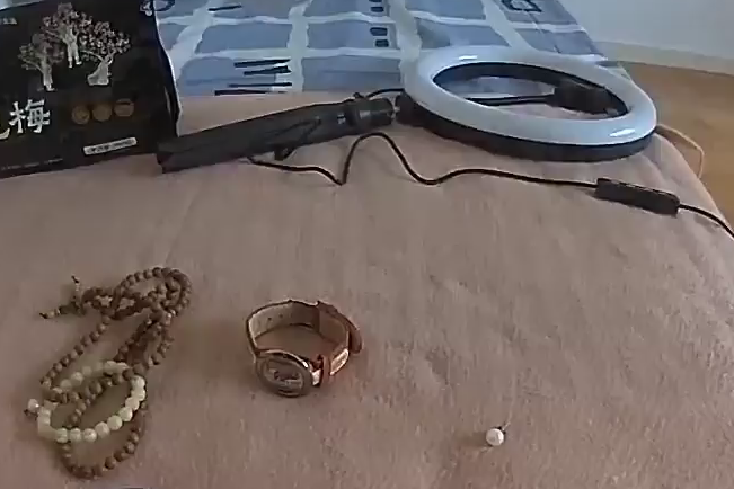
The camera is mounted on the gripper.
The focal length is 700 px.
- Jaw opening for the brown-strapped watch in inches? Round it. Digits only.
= 2
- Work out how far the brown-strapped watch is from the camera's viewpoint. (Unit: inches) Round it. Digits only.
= 14
